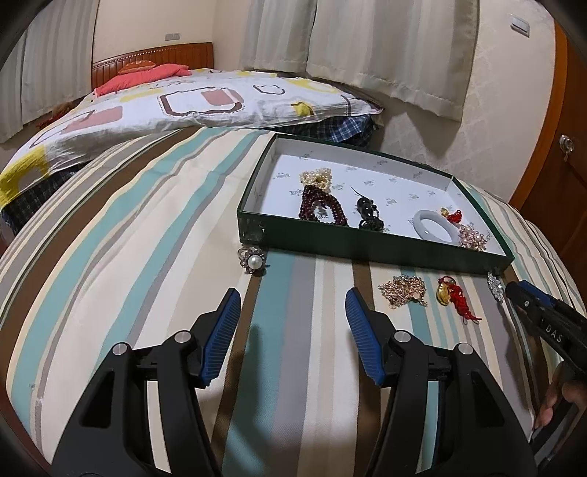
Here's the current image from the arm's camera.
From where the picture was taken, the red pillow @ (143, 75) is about 1.218 m away.
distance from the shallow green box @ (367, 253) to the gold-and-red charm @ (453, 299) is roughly 0.099 m
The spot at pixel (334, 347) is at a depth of 0.135 m.
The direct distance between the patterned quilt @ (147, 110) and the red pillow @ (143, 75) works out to 1.553 m.
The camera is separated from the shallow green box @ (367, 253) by 0.189 m.
